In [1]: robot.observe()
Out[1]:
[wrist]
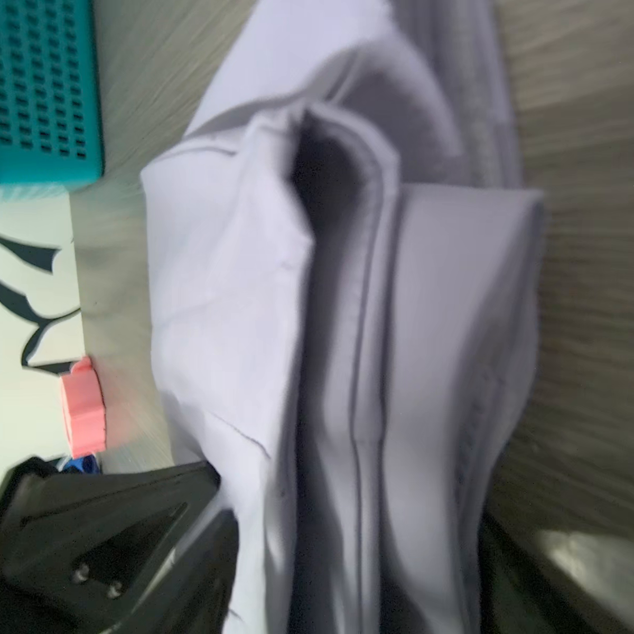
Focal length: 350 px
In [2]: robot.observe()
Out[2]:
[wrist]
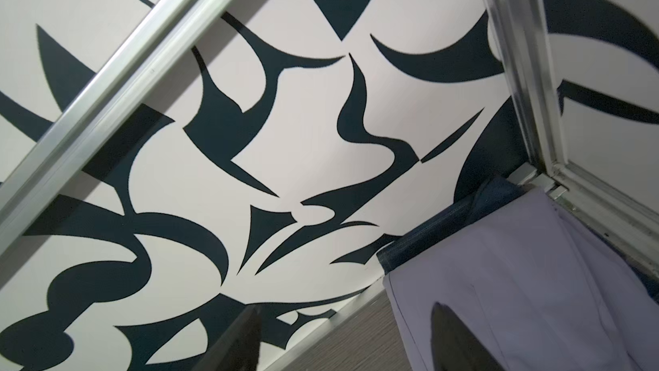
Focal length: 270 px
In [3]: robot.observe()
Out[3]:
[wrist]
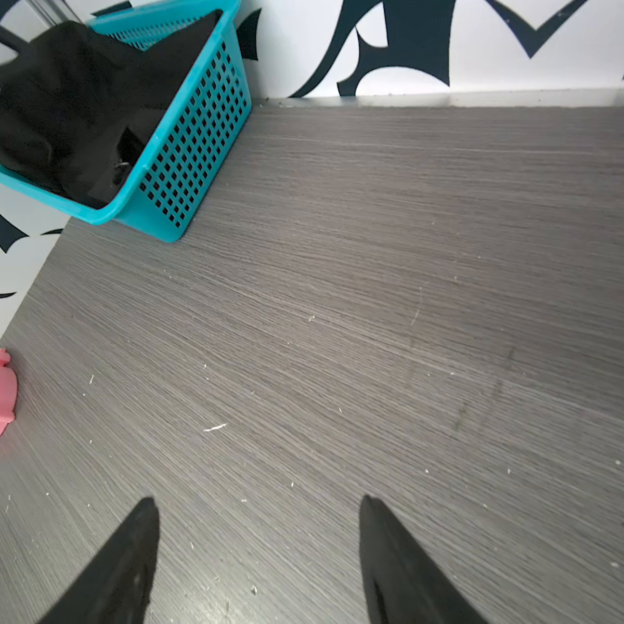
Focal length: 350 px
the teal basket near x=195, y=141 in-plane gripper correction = 2.6in to the left / 3.0in up
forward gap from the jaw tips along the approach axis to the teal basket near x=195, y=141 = 13.7in
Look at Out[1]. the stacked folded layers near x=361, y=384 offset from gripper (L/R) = 0.1in to the right
